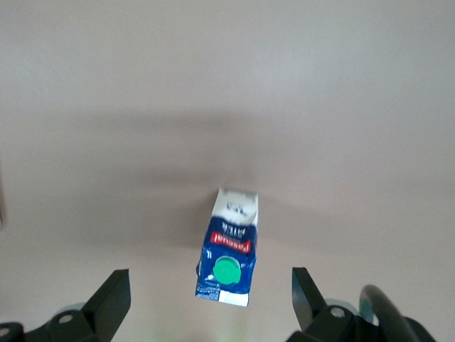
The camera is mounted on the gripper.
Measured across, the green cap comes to 34 mm.
